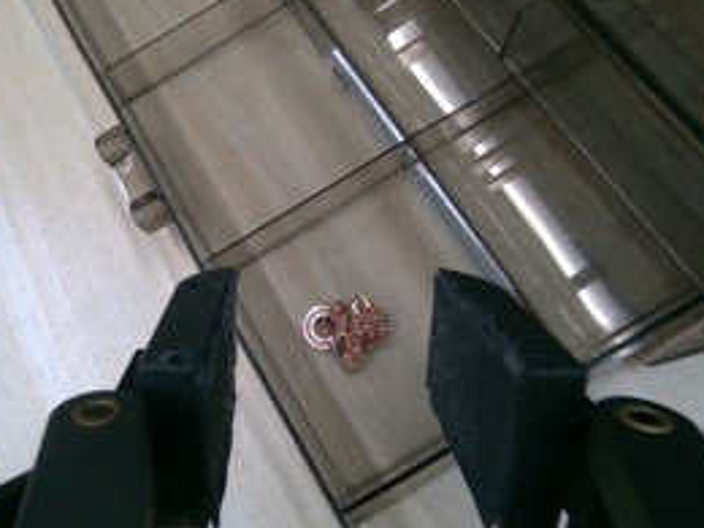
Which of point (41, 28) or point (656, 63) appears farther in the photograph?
point (41, 28)

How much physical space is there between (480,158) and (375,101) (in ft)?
0.124

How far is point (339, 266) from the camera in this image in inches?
6.96

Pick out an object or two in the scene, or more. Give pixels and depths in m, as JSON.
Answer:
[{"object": "pulled-out bottom drawer", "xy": [272, 201], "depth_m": 0.183}]

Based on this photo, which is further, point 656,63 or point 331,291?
point 331,291

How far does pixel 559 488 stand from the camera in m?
0.077

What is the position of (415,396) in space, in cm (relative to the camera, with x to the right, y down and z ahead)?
(1.7, 3.7, 16.7)

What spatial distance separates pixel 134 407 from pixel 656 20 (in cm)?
10.8

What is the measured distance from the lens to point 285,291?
0.573ft

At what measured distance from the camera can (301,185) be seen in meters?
0.184

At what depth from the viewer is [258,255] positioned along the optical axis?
17.7cm

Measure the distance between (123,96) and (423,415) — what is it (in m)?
0.141

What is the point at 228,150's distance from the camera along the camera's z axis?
0.187 meters

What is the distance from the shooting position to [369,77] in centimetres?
19.4

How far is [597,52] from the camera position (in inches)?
4.88

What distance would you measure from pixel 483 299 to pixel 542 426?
23 millimetres

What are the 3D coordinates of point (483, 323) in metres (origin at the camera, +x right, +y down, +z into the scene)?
(0.018, 0.008, 0.085)
